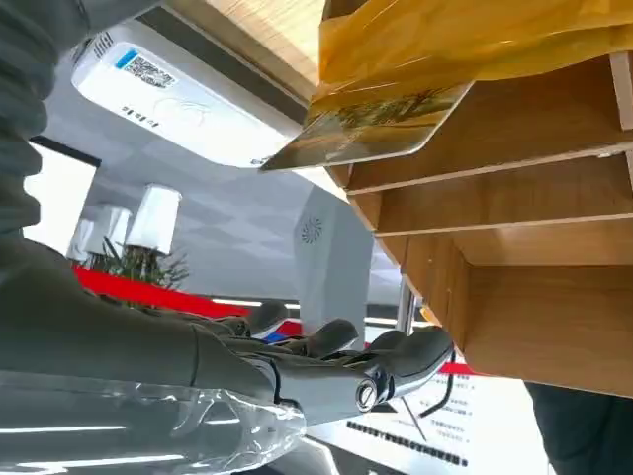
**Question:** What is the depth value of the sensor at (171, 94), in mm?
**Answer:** 226 millimetres

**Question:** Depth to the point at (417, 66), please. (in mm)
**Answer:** 131 millimetres

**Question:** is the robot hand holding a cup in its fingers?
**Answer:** no, there's no cup in the robot's fingers.

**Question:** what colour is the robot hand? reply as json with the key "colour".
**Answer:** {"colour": "black"}

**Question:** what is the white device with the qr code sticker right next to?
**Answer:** a light wooden surface

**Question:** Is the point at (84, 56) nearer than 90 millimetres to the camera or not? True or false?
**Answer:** False

